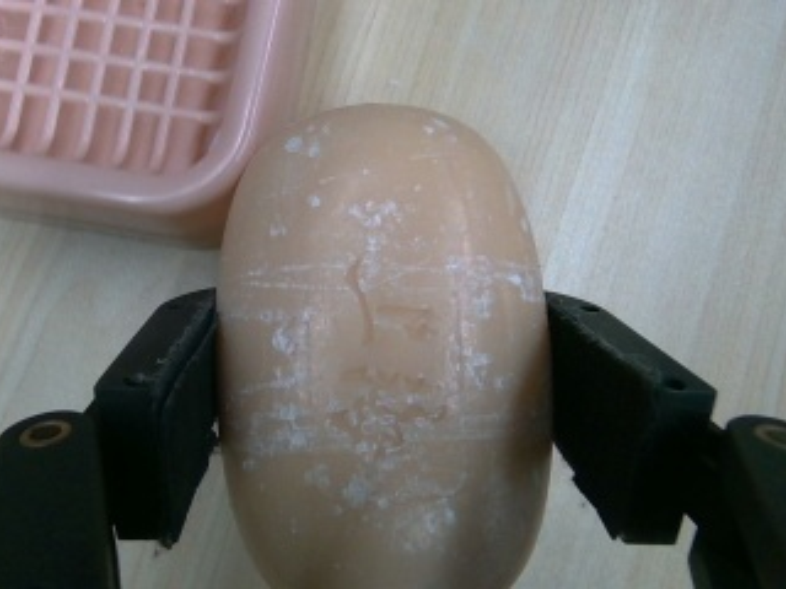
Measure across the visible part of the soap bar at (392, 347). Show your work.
Physical size ≈ 5.1 cm
Opposite edges: (219, 347), (546, 347)
Size in the image = 546 - 219 = 327 px
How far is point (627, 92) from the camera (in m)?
0.14
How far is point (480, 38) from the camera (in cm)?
14.1
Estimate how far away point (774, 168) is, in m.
0.14
